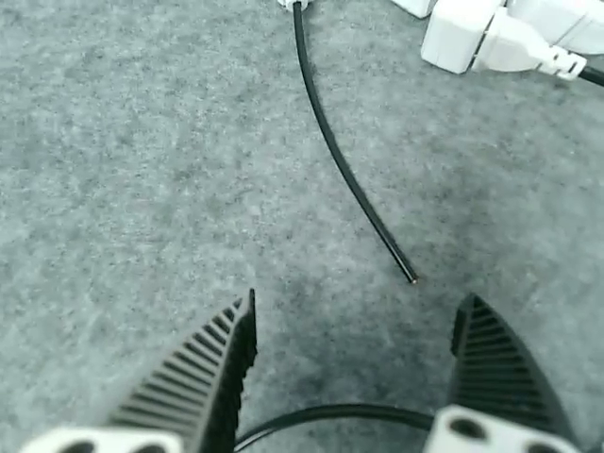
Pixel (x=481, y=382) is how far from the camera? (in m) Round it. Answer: 0.09 m
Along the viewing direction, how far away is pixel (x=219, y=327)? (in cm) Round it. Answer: 11 cm
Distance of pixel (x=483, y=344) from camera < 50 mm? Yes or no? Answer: No
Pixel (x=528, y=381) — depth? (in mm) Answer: 85 mm
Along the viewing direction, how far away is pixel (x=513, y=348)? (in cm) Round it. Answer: 10 cm
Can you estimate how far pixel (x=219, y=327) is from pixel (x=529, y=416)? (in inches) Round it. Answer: 3 in
